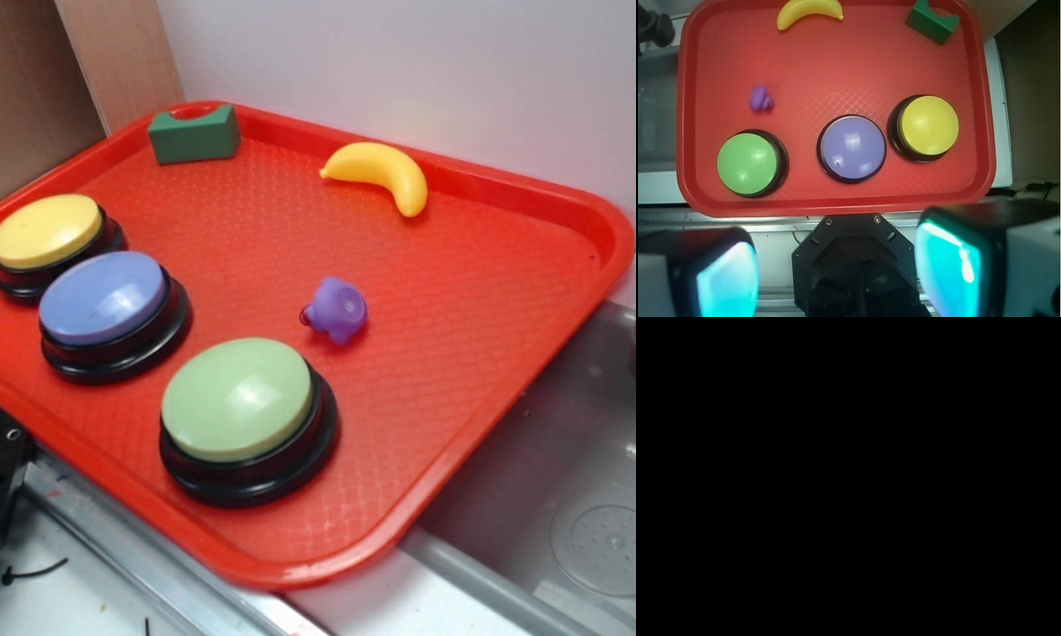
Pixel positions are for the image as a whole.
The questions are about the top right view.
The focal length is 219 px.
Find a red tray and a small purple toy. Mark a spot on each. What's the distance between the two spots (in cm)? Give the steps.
Red tray: at (836, 204), depth ≈ 26.9 cm
Small purple toy: at (761, 99), depth ≈ 25.5 cm
Offset across the image ≈ 15.4 cm
Depth offset = 26.9 − 25.5 = 1.4 cm
Straight-line distance = √(offset across the image² + depth offset²) = √(15.4² + 1.4²) = 15.5 cm
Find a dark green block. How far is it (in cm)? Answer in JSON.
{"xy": [932, 20], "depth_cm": 26.6}
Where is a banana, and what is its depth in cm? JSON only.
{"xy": [810, 12], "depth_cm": 27.6}
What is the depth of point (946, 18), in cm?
26.7
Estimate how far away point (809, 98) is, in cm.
28.2
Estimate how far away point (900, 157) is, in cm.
28.1
